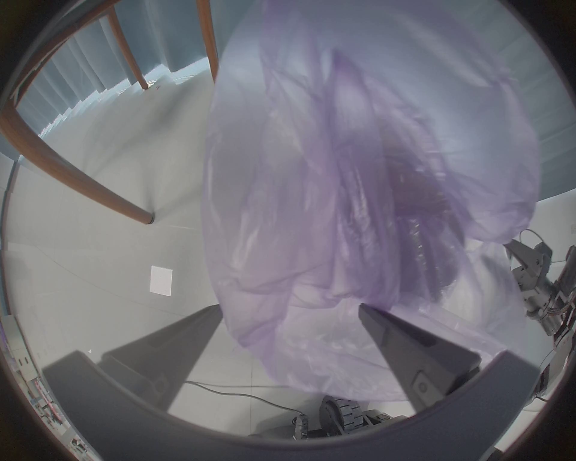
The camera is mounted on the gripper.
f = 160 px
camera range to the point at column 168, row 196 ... 301mm
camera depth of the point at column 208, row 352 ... 279mm
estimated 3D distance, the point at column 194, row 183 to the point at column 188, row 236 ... 122mm
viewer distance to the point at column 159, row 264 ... 283mm
